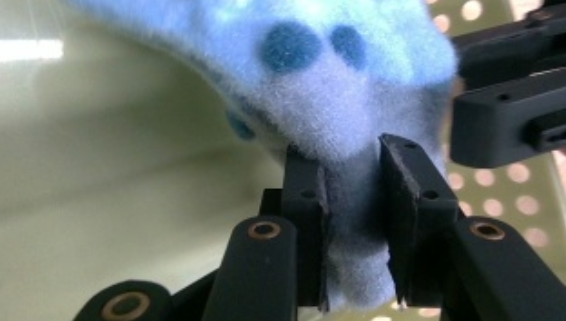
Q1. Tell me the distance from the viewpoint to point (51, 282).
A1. Roughly 13.3 cm

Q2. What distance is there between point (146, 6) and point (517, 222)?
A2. Roughly 17.7 cm

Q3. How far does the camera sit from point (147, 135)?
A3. Roughly 15.3 cm

